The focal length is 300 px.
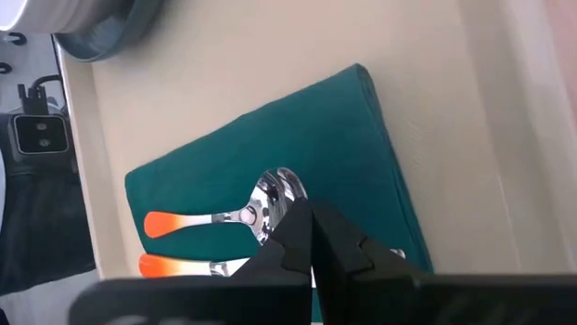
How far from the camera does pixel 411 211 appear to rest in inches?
5.04

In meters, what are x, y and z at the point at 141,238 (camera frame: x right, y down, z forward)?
(-0.125, 0.064, 0.251)

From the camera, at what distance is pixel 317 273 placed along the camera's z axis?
88 millimetres

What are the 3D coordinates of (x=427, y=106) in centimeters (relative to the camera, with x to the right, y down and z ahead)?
(5.9, -2.4, 12.6)

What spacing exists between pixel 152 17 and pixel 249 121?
0.467 ft

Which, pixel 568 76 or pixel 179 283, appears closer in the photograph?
pixel 179 283

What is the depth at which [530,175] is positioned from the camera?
10.4cm

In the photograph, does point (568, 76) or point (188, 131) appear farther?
point (188, 131)

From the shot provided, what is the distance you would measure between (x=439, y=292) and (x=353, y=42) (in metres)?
0.131

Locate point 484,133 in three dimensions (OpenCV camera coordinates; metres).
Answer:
(0.075, -0.011, 0.114)

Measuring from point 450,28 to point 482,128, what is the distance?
0.137 ft

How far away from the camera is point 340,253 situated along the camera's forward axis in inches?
2.58

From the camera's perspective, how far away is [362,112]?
0.434 feet

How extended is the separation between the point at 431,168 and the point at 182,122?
0.178 m

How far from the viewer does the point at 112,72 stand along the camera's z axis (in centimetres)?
28.2

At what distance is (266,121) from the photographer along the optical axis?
0.162 metres

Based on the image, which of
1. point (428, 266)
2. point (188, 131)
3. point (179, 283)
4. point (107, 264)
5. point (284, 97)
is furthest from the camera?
point (107, 264)

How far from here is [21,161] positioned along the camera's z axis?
0.306 metres

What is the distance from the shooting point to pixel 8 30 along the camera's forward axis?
19.5 centimetres

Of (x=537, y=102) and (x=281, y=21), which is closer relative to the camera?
(x=537, y=102)

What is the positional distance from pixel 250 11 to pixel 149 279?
0.179 meters

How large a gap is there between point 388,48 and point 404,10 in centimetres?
1.6

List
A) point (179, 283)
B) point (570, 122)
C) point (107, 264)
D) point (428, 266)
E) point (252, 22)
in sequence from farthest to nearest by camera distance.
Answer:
point (107, 264) → point (252, 22) → point (428, 266) → point (570, 122) → point (179, 283)
